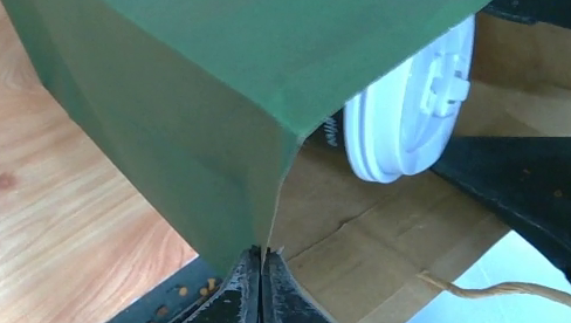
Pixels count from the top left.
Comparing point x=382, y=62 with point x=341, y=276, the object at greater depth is point x=341, y=276.
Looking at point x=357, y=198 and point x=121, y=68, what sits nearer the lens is point x=121, y=68.
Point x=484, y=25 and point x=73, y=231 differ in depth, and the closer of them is point x=484, y=25.
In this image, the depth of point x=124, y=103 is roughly 17.2 centimeters.
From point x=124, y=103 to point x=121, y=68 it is 1.8 centimeters.
